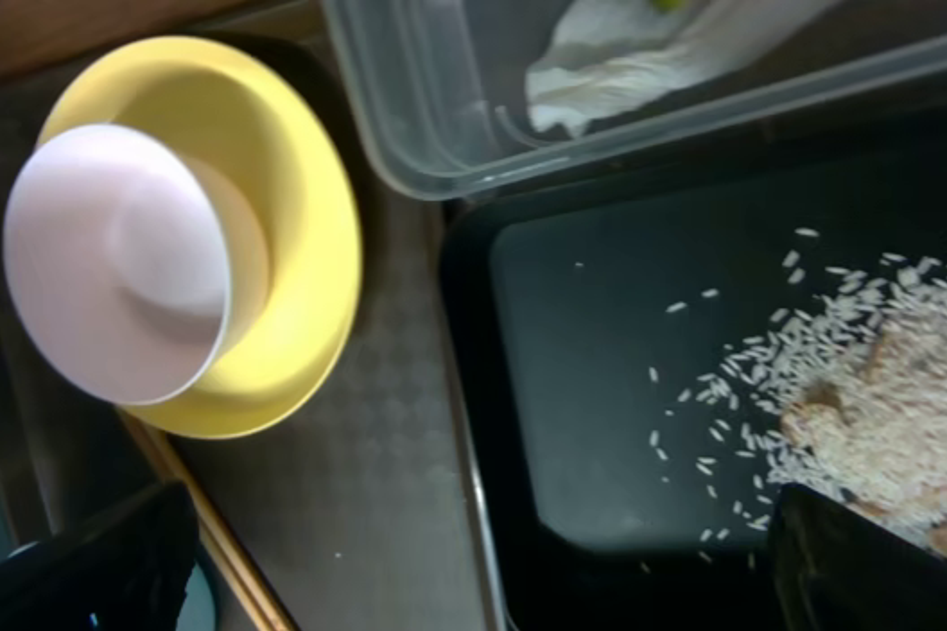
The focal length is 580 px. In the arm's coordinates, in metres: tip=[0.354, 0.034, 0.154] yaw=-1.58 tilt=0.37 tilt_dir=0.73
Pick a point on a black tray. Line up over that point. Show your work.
Black tray: pixel (589, 359)
Spot straight below the gripper: (574, 344)
Offset right in the image ~ 0.007 m
Offset up in the image ~ -0.006 m
Image right, in the arm's axes = (cos(yaw), sin(yaw)) = (cos(-1.58), sin(-1.58)) = (-0.009, -1.000)
Image up, in the arm's axes = (-sin(yaw), cos(yaw)) = (1.000, -0.009)
Move = offset right * image right + offset up * image up = 0.007 * (-0.009, -1.000) + (-0.006) * (1.000, -0.009) = (-0.006, -0.007) m
Goal = tip + move = (0.354, 0.034) + (-0.006, -0.007) = (0.348, 0.027) m
Length of the move = sqrt((-0.006)**2 + (-0.007)**2) = 0.009 m
Lined up to begin with (within 0.02 m)? 0.009 < 0.02, so yes
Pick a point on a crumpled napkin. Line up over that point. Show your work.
Crumpled napkin: pixel (626, 65)
Spot straight below the gripper: (574, 344)
Offset right in the image ~ 0.019 m
Offset up in the image ~ 0.106 m
Image right, in the arm's axes = (cos(yaw), sin(yaw)) = (cos(-1.58), sin(-1.58)) = (-0.009, -1.000)
Image up, in the arm's axes = (-sin(yaw), cos(yaw)) = (1.000, -0.009)
Move = offset right * image right + offset up * image up = 0.019 * (-0.009, -1.000) + 0.106 * (1.000, -0.009) = (0.106, -0.020) m
Goal = tip + move = (0.354, 0.034) + (0.106, -0.020) = (0.460, 0.014) m
Length of the move = sqrt(0.106**2 + (-0.020)**2) = 0.108 m
Lined up to begin with (within 0.02 m)? 0.108 >= 0.02, so no
